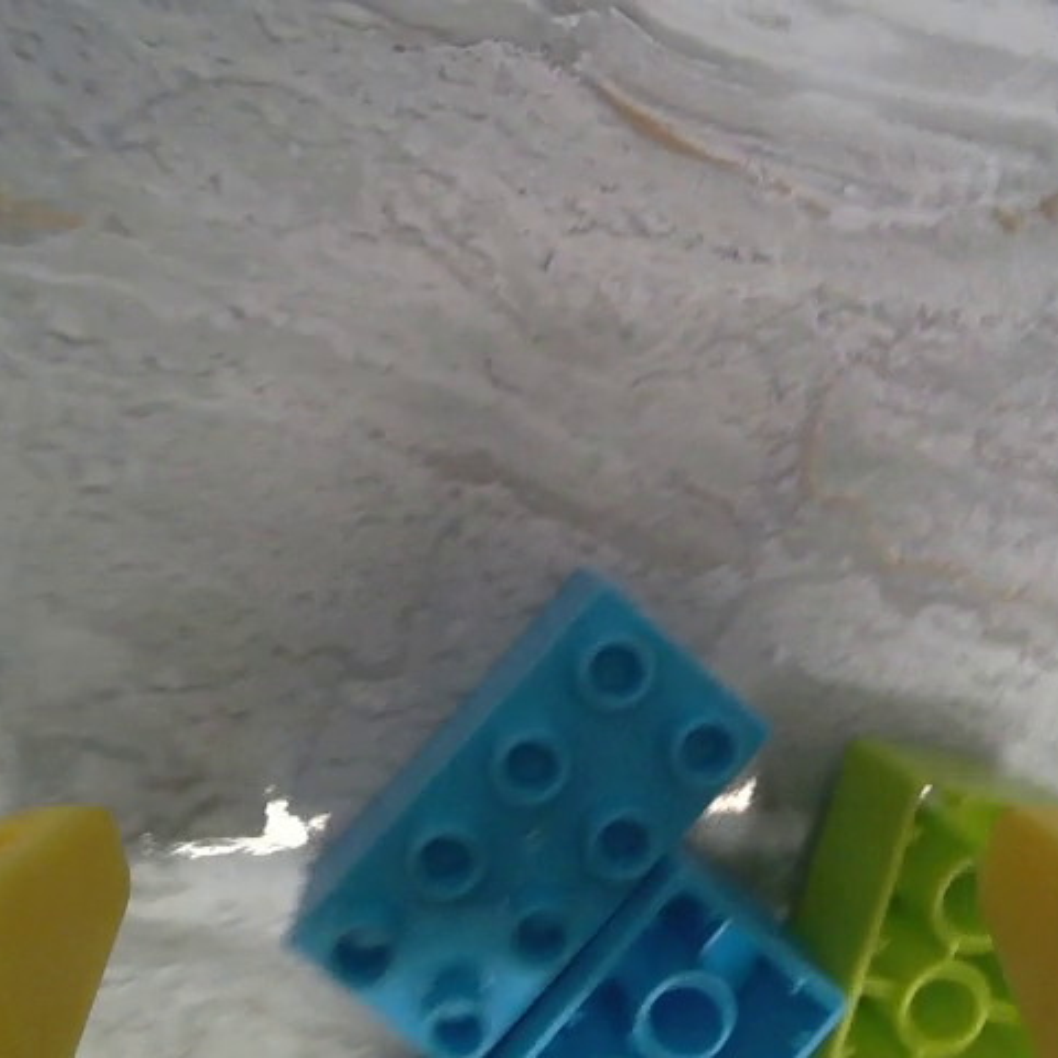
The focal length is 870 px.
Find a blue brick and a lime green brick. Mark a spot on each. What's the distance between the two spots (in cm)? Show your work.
Blue brick: pixel (598, 739), depth ≈ 11.2 cm
Lime green brick: pixel (891, 924), depth ≈ 12.4 cm
Offset across the image ≈ 5.2 cm
Depth offset = 12.4 − 11.2 = 1.2 cm
Total distance = √(offset across the image² + depth offset²) = √(5.2² + 1.2²) = 5.3 cm
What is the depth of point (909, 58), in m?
0.129
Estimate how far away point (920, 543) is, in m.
0.136
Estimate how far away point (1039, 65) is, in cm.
13.2
